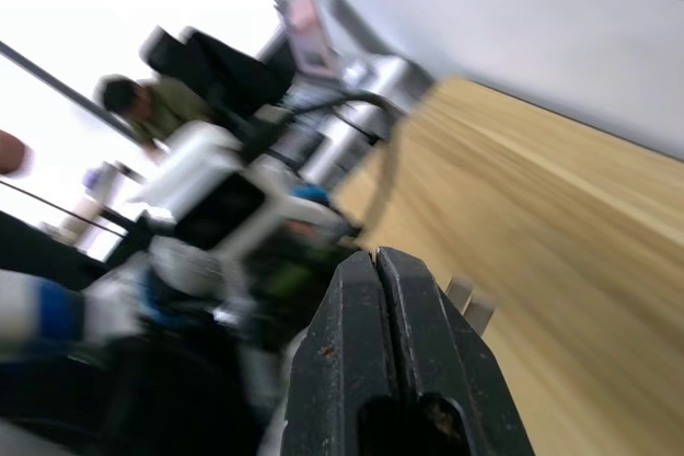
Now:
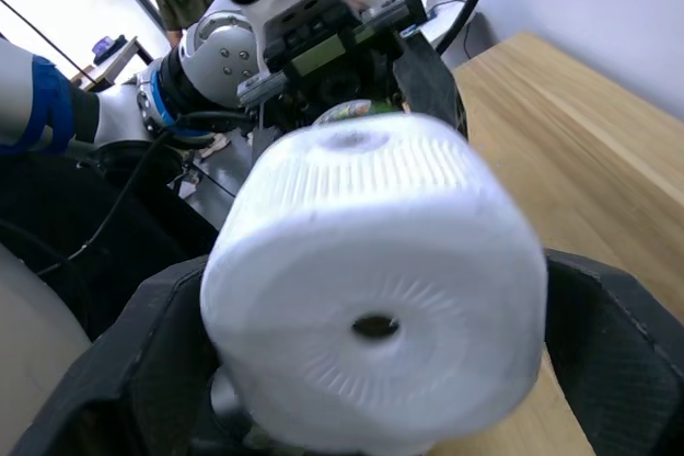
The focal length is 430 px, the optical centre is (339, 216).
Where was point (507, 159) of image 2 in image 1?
[463, 200]
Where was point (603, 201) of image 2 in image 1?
[551, 220]
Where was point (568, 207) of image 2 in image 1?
[523, 233]
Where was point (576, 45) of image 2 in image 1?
[495, 80]
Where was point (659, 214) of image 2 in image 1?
[598, 221]
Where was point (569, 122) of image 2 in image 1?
[506, 152]
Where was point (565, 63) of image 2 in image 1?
[491, 97]
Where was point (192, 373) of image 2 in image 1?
on the gripper
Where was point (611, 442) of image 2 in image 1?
on the gripper
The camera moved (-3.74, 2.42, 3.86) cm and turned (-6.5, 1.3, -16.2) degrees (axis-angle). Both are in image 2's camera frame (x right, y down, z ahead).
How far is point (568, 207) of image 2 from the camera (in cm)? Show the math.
In image 1: (523, 233)
Lens distortion: small
With the camera's turn undone = (523, 233) rotated by (6.5, -1.3, 16.2) degrees = (506, 234)
Shift in x = 506 - 568 = -62 px
Pixels from centre = 506 - 339 = 167 px
Depth = (focal length * move right - pixels from centre * move ahead) / shift = (430 * (-3.74) - 167 * 3.86) / (-62) = (-1608.2 - 644.62) / (-62) = -2252.82 / (-62) = 36.3 cm
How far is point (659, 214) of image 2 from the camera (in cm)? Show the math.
In image 1: (598, 221)
Lens distortion: small
With the camera's turn undone = (598, 221) rotated by (6.5, -1.3, 16.2) degrees = (579, 243)
Shift in x = 579 - 659 = -80 px
Pixels from centre = 579 - 339 = 240 px
Depth = (focal length * move right - pixels from centre * move ahead) / shift = (430 * (-3.74) - 240 * 3.86) / (-80) = (-1608.2 - 926.4) / (-80) = -2534.6 / (-80) = 31.7 cm
